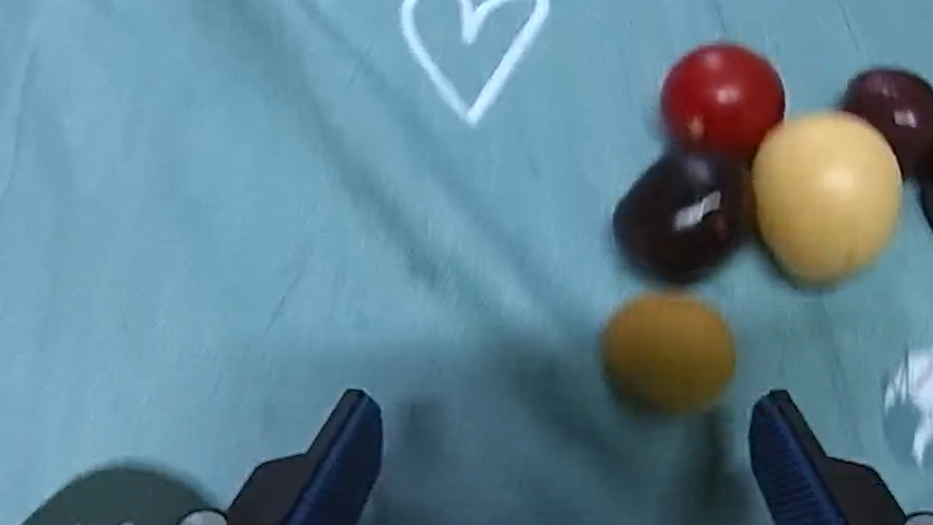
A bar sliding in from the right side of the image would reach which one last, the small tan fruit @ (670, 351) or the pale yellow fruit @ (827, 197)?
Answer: The small tan fruit
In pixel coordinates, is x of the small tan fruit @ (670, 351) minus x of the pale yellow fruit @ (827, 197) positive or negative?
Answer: Negative
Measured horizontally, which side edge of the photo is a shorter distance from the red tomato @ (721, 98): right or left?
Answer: Right
